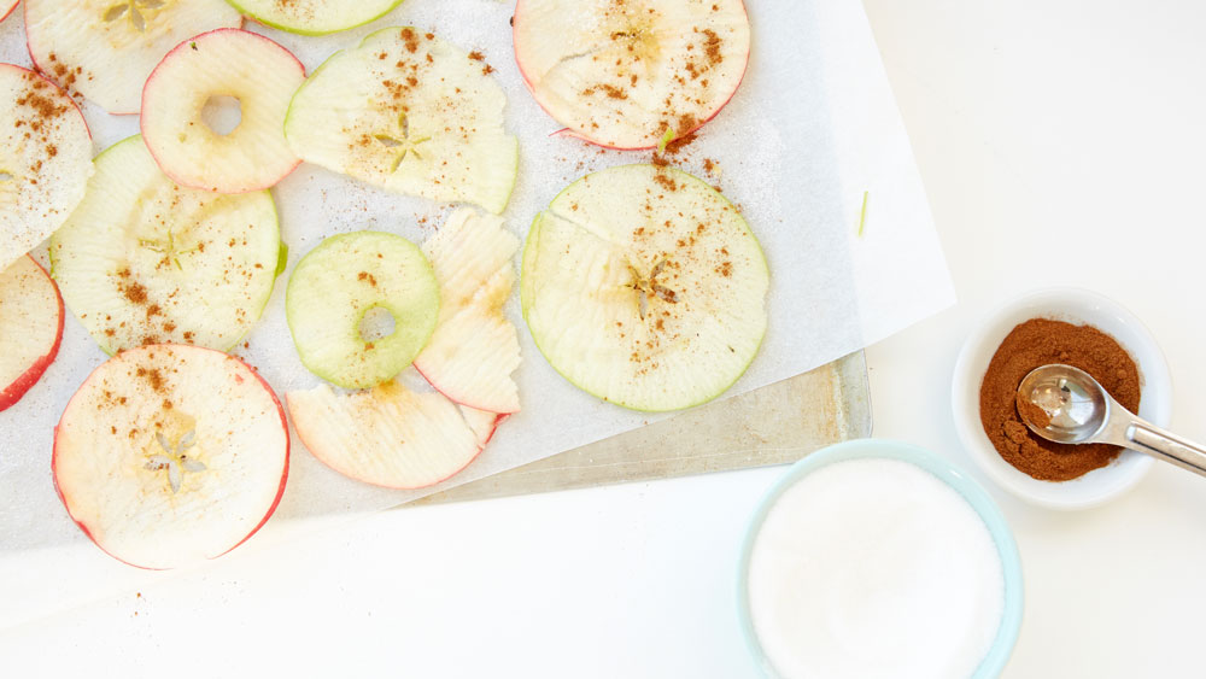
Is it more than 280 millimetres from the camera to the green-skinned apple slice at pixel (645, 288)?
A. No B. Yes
B
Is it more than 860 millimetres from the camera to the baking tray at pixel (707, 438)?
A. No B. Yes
A
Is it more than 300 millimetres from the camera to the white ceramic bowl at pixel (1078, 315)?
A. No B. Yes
B
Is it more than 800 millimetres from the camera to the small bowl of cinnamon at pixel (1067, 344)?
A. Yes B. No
B
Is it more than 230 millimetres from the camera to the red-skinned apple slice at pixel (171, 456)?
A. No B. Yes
B
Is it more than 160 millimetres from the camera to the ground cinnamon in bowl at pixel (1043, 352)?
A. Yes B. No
A
